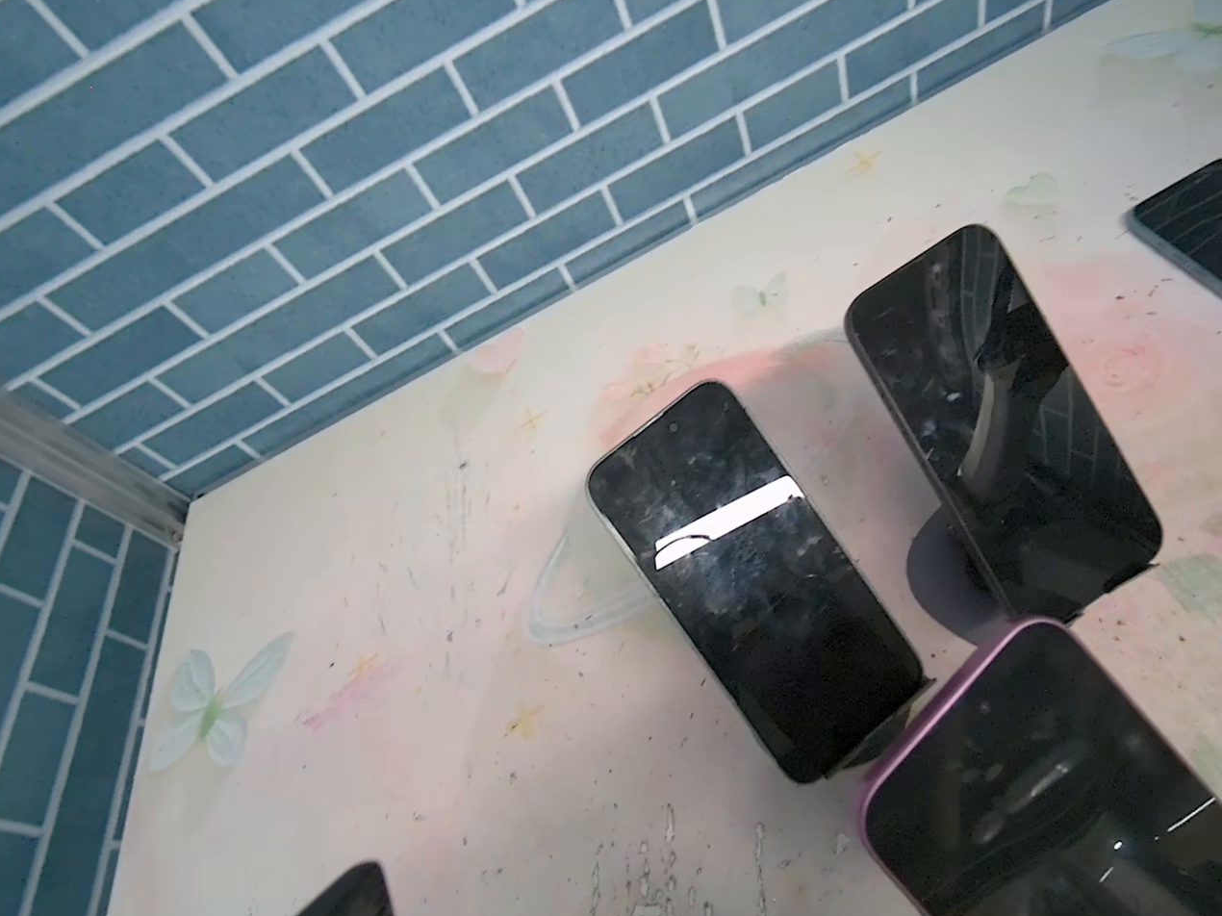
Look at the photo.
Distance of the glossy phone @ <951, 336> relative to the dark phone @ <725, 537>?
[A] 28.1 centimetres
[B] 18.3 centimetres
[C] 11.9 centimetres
C
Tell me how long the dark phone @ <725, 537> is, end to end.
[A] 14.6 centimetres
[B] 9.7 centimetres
A
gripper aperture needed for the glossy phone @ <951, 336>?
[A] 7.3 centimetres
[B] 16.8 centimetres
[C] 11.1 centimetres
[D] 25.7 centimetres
A
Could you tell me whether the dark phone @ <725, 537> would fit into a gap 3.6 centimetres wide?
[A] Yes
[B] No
B
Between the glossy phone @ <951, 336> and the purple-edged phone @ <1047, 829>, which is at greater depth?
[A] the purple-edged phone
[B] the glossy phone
B
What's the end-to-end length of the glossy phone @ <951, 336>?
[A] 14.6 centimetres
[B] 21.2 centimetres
A
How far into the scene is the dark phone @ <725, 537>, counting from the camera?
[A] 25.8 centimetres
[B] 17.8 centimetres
A
